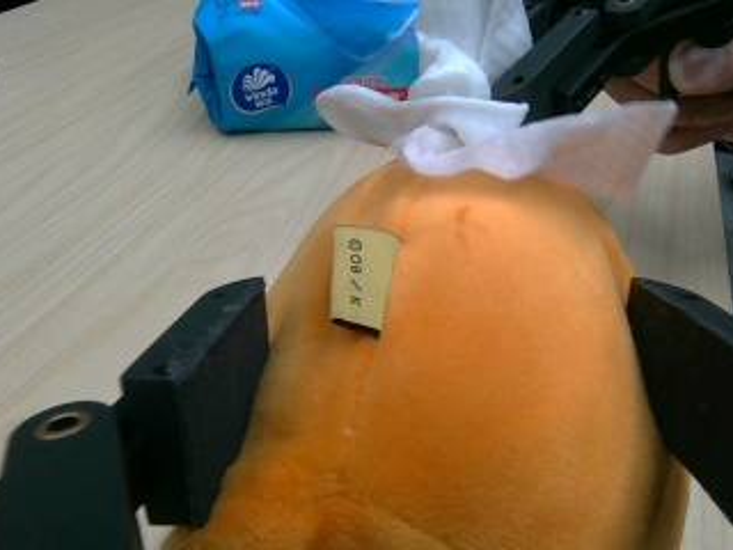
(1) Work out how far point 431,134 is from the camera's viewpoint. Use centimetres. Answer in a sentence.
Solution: Along the camera's viewing axis, point 431,134 is 11.5 cm out.
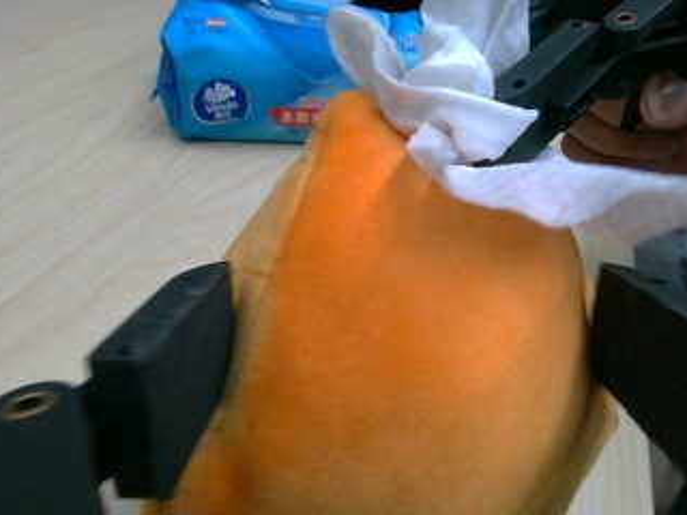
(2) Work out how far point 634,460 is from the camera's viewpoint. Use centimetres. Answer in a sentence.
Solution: Along the camera's viewing axis, point 634,460 is 19.0 cm out.
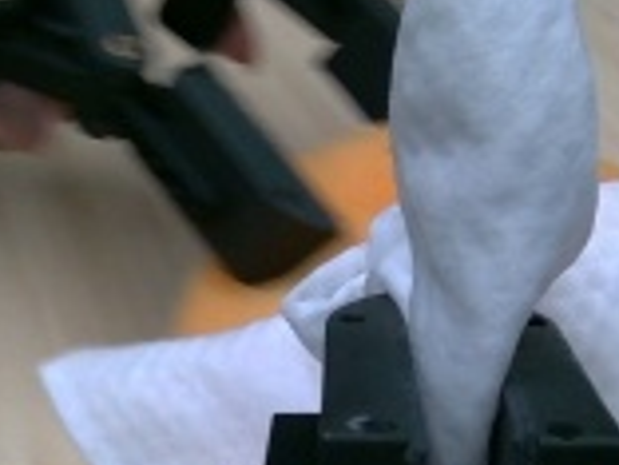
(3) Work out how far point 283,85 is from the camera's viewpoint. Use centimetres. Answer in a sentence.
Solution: Along the camera's viewing axis, point 283,85 is 33.7 cm out.
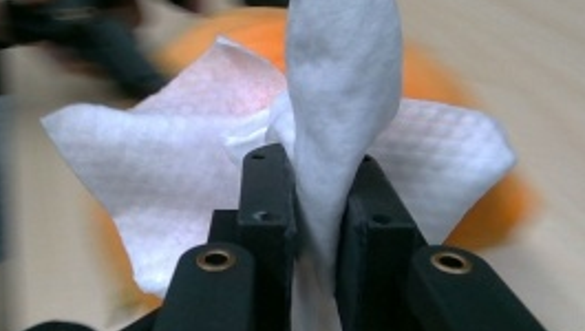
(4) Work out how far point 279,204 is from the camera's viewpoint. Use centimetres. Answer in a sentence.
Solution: Along the camera's viewing axis, point 279,204 is 7.6 cm out.
